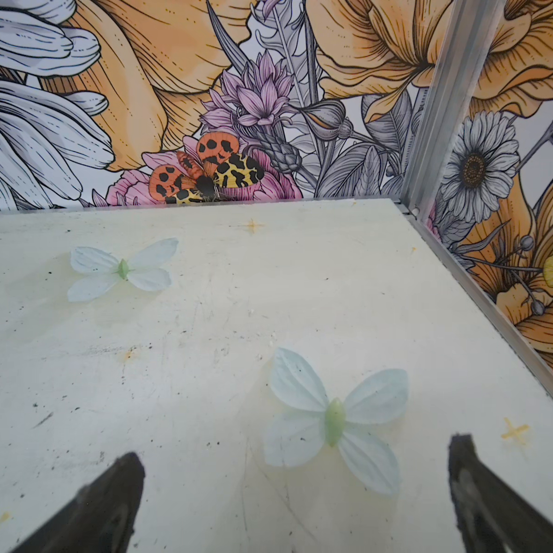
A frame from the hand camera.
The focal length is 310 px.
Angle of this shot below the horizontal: 40 deg
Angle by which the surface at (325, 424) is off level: 3 deg
